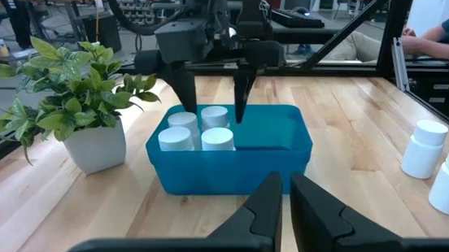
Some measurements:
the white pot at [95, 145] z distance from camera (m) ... 0.330
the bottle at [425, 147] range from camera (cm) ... 33.5
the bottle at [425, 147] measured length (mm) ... 77
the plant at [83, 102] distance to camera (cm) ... 29.4
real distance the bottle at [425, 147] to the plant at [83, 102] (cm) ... 41.6
